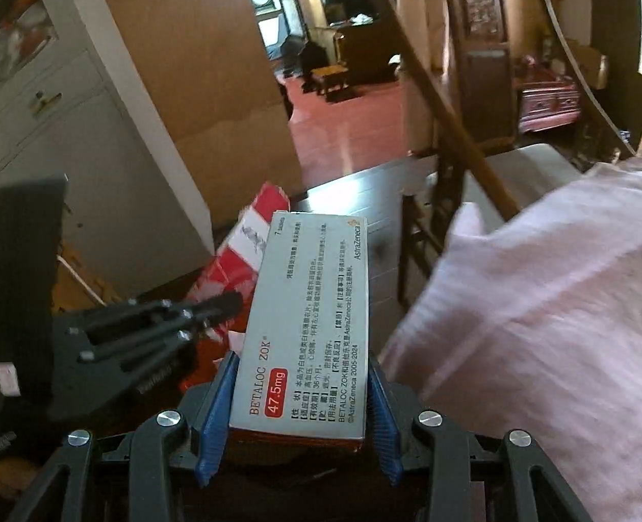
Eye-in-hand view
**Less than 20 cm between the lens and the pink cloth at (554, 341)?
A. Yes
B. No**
A. Yes

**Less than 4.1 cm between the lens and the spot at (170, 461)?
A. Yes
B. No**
B. No

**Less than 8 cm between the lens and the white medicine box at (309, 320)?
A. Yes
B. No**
B. No

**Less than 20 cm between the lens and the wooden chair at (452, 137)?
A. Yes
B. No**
B. No

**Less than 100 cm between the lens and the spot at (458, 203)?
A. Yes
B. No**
A. Yes

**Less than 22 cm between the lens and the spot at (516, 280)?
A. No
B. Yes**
B. Yes

